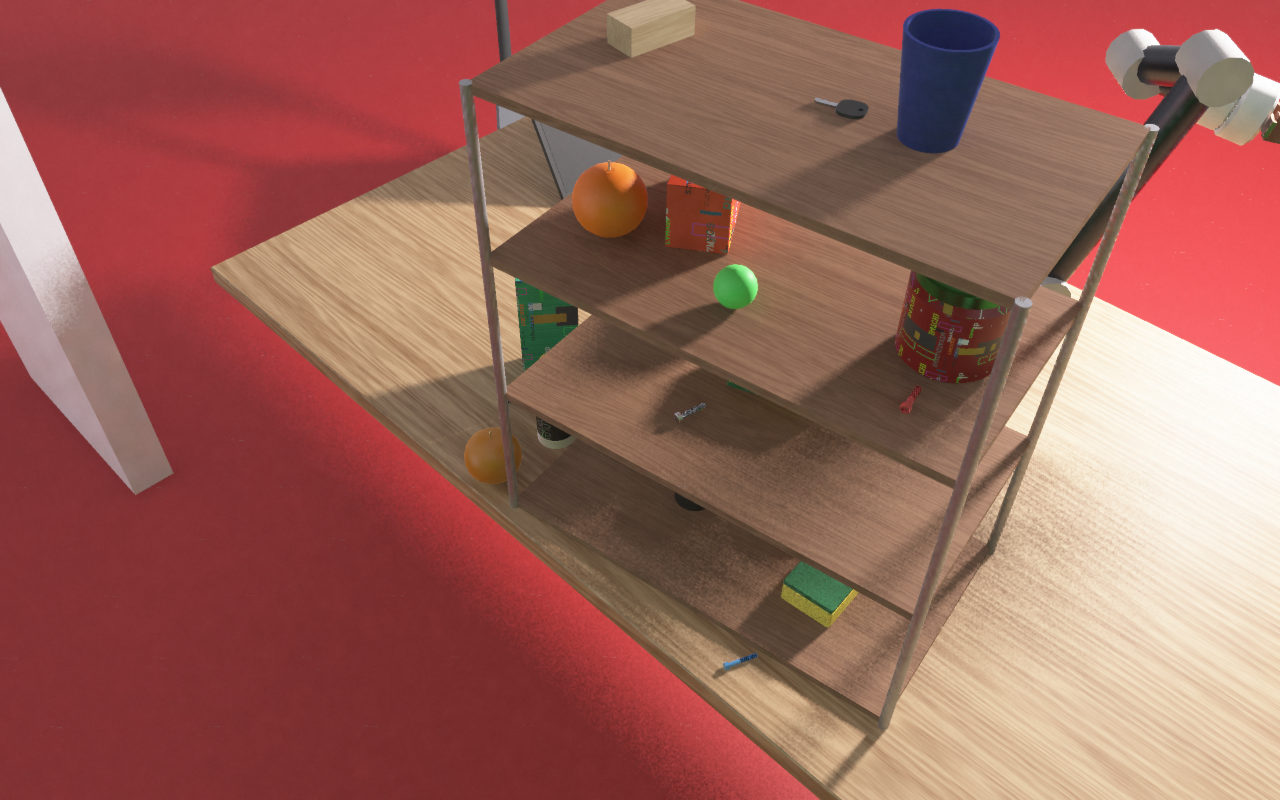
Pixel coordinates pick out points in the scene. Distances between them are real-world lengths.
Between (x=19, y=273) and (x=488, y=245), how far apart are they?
1.226 m

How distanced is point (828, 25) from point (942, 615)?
9.816 ft

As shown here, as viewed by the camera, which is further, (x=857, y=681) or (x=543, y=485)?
(x=543, y=485)

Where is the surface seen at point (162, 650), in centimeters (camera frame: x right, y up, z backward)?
(-86.0, -45.1, -193.5)

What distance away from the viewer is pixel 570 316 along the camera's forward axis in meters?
1.344

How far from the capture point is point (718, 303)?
3.220 ft

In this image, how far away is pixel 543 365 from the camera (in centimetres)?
118.7

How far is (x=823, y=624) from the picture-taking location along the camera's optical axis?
3.800 ft

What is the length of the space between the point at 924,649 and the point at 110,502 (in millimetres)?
1725

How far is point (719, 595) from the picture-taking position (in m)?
1.188

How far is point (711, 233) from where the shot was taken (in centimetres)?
102.0

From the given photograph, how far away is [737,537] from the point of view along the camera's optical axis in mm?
1246

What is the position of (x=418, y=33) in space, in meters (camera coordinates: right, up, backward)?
(-0.754, 1.248, -3.657)

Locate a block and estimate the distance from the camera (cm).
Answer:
(650,25), 92.9 cm

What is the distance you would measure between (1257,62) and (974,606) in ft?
10.456

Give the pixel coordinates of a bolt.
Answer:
(910,400)

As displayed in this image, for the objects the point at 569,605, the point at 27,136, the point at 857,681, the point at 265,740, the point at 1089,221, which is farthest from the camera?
the point at 27,136

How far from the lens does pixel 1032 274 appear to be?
0.722 meters

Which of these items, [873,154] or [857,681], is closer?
[873,154]
